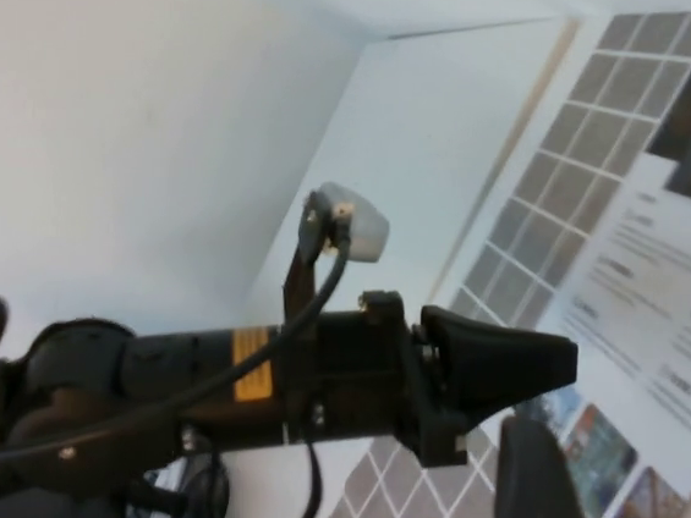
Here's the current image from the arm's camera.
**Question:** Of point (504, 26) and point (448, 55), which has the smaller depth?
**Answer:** It's point (504, 26).

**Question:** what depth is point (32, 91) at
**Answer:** Around 113 centimeters.

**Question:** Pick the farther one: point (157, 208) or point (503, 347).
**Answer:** Point (157, 208) is further away.

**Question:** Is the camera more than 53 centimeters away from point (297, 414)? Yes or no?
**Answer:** no

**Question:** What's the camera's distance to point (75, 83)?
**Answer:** The camera is 114 centimeters from point (75, 83).

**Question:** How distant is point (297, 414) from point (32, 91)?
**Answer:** ~98 centimeters

